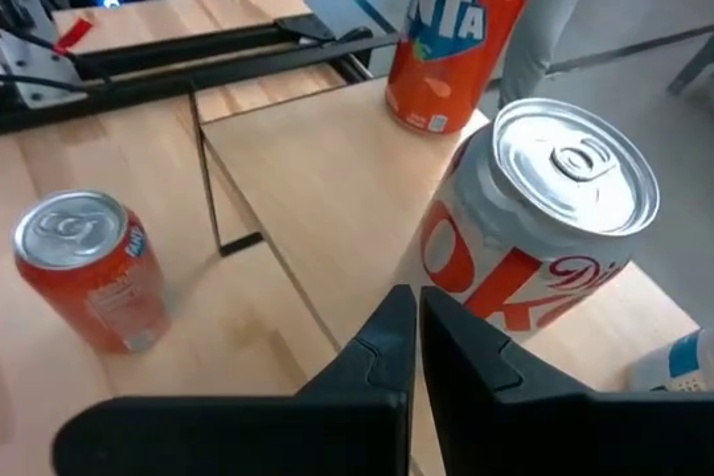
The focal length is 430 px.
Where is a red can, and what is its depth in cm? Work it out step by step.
Pixel: (90, 270)
Edges: (57, 311), (141, 226)
Size in pixels = sqrt((141 - 57)^2 + (311 - 226)^2) = 120 px
True size: about 6.6 cm
Distance = focal length * true size / size in pixels = 430 * 6.6 / 120 = 23.6 cm
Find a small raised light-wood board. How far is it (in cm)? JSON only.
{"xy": [321, 172], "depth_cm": 26.6}
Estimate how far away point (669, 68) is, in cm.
261.4
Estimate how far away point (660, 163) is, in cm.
203.2
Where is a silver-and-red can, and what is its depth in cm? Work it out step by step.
Pixel: (545, 226)
Edges: (450, 165), (625, 267)
Size in pixels = sqrt((625 - 450)^2 + (267 - 165)^2) = 203 px
True size: about 6.9 cm
Distance = focal length * true size / size in pixels = 430 * 6.9 / 203 = 14.6 cm
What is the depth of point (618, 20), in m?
2.848
